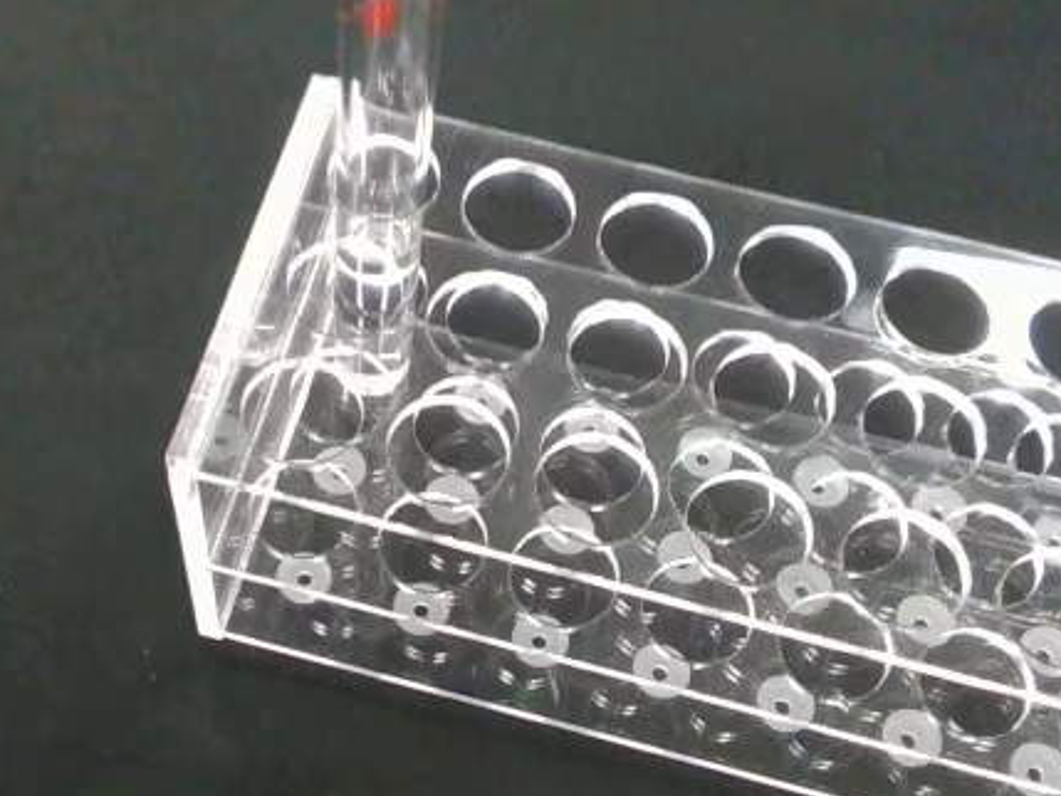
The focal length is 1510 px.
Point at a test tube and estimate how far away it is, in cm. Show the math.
Pixel: (404, 181)
Edge pixels: (340, 108), (431, 114)
Apparent span = √((431 − 340)² + (114 − 108)²) = 91 px
Actual span ≈ 1.6 cm
Depth = focal length × actual span ÷ apparent span = 1510 × 1.6 ÷ 91 = 26.5 cm
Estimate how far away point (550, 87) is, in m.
0.368
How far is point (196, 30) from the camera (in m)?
0.371
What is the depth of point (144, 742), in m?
0.290
